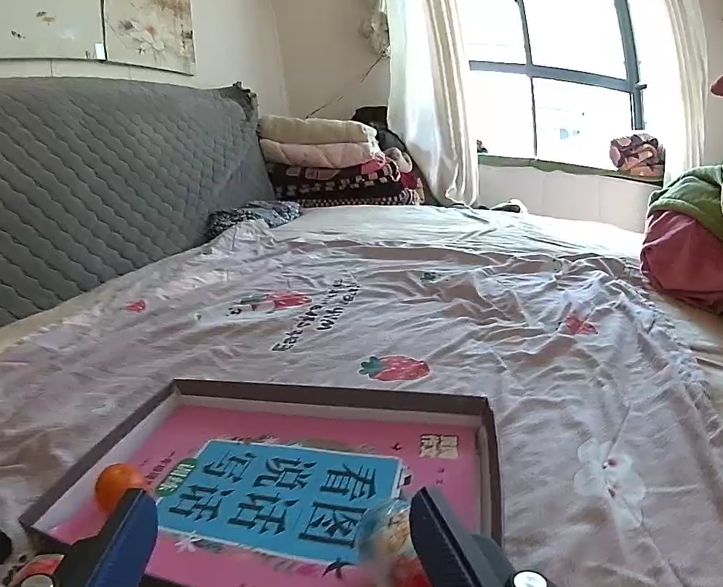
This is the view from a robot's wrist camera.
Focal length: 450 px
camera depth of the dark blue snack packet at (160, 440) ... not visible
straight-line distance the spot at (430, 335) to the spot at (383, 406) ... 19.8cm
distance the spot at (422, 55) to the spot at (446, 9) ... 36.5cm
the spot at (344, 221) to the box at (492, 451) straight line ... 120.3cm
